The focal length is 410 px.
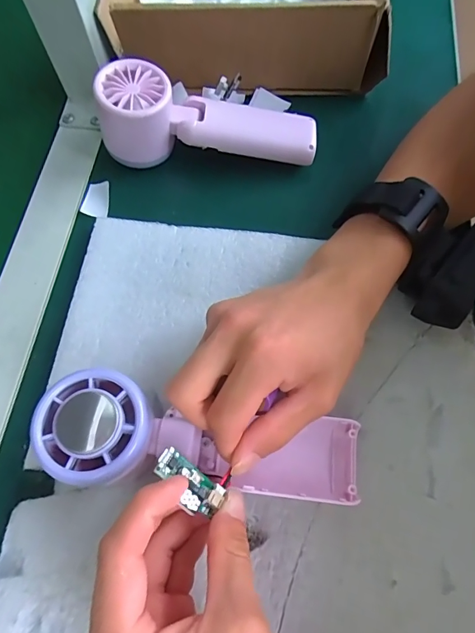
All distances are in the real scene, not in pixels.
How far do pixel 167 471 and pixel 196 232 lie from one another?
171mm

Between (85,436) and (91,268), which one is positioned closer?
(85,436)

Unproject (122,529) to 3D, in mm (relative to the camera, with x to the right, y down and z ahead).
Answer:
(-44, 82, 158)

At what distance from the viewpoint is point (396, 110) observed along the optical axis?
1.147ft

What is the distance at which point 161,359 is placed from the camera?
268 millimetres

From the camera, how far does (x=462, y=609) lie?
21.4cm

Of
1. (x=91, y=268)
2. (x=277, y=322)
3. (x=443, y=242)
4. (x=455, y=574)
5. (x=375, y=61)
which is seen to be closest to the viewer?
(x=277, y=322)

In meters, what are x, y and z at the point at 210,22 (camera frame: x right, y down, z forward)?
(-0.019, -0.215, 0.300)

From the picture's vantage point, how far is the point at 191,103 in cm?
31.2

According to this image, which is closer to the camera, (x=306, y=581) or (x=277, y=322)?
(x=277, y=322)

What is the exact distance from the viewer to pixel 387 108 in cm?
34.8

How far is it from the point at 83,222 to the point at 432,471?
293 mm

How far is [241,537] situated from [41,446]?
103mm

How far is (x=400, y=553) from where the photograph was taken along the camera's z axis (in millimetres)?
226

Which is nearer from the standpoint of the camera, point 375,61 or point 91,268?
point 91,268

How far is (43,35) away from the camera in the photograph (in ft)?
1.02

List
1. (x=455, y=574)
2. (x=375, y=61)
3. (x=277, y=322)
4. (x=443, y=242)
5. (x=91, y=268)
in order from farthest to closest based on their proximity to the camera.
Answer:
(x=375, y=61), (x=91, y=268), (x=443, y=242), (x=455, y=574), (x=277, y=322)

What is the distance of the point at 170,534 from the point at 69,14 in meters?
0.35

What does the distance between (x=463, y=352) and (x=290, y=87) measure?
0.846 feet

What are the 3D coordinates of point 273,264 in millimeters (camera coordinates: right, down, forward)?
(25, -36, 286)

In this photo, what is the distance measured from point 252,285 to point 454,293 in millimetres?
125

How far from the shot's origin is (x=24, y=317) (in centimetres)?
29.0

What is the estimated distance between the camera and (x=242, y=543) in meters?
0.18
